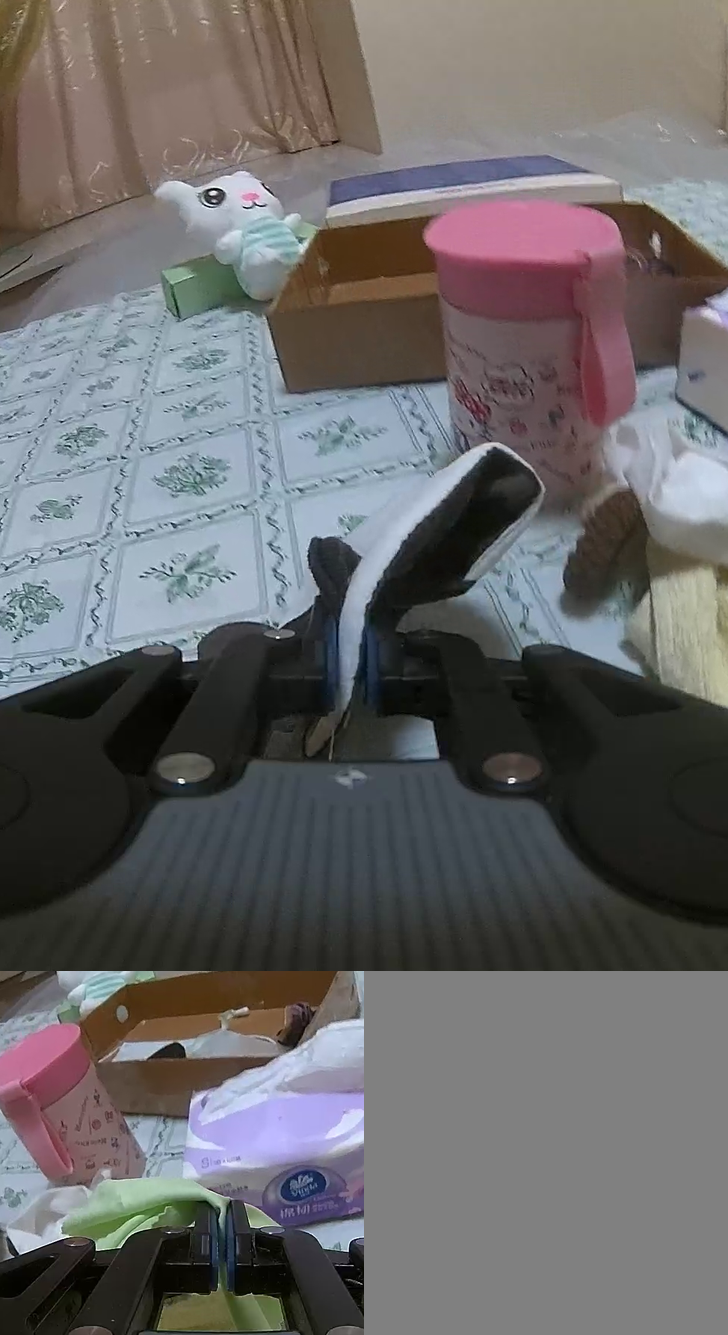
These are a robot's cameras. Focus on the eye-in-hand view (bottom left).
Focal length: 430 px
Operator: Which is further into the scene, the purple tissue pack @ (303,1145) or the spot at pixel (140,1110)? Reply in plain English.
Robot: Given the purple tissue pack @ (303,1145) and the spot at pixel (140,1110), the farther one from the lens is the spot at pixel (140,1110).
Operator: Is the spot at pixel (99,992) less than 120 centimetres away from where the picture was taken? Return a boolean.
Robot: True
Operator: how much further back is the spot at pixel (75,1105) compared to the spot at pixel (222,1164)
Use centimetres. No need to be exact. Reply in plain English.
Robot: The depth of the spot at pixel (75,1105) exceeds that of the spot at pixel (222,1164) by 7 centimetres.
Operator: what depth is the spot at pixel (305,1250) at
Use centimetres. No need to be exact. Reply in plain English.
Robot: The estimated depth of the spot at pixel (305,1250) from the camera is 9 centimetres.
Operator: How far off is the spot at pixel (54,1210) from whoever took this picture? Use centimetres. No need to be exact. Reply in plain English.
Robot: The photo places the spot at pixel (54,1210) at a depth of 31 centimetres.
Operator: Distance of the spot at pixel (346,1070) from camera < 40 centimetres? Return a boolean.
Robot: True
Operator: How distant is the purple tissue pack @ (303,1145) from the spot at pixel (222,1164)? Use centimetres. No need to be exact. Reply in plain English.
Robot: The estimated distance from the purple tissue pack @ (303,1145) to the spot at pixel (222,1164) is 5 centimetres.
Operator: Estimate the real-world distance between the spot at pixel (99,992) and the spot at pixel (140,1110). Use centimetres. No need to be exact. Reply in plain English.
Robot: The segment joining the spot at pixel (99,992) and the spot at pixel (140,1110) has a length of 29 centimetres.
